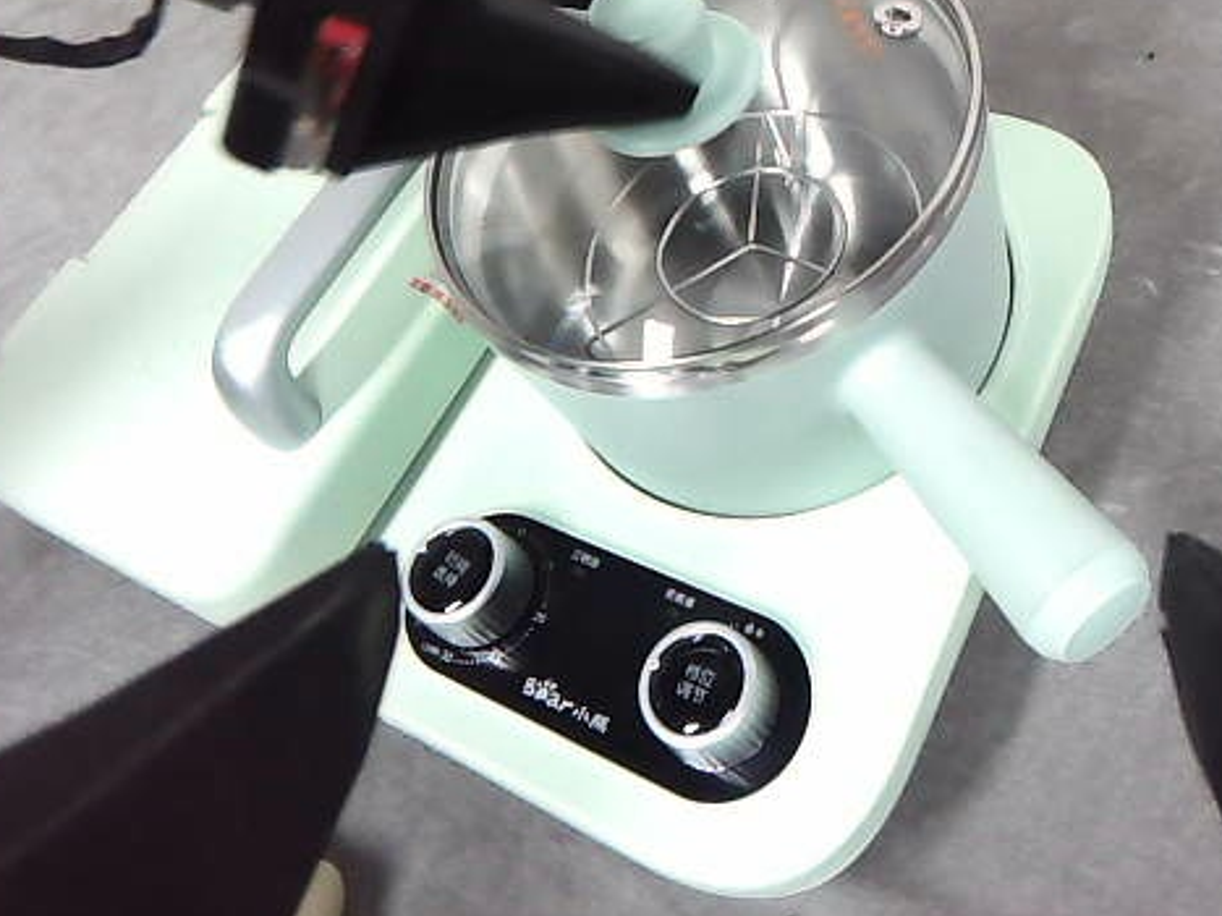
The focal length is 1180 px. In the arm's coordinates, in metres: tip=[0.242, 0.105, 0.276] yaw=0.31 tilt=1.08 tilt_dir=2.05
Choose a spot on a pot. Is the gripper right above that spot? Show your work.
Pot: at (791, 352)
Going straight down, the gripper lands: below the image
Gap right in the image ≈ -0.031 m
Gap up in the image ≈ 0.110 m
Image right, in the arm's axes = (cos(yaw), sin(yaw)) = (cos(0.31), sin(0.31)) = (0.952, 0.305)
Image up, in the arm's axes = (-sin(yaw), cos(yaw)) = (-0.305, 0.952)
Move = gap right · image right + gap up · image up = -0.031 · (0.952, 0.305) + 0.110 · (-0.305, 0.952) = (-0.063, 0.095) m
New position = tip + move = (0.242, 0.105) + (-0.063, 0.095) = (0.179, 0.200) m
Length of the move = √((-0.063)² + 0.095²) = 0.114 m
Lined up (within 0.02 m)? 0.114 ≥ 0.02, so no
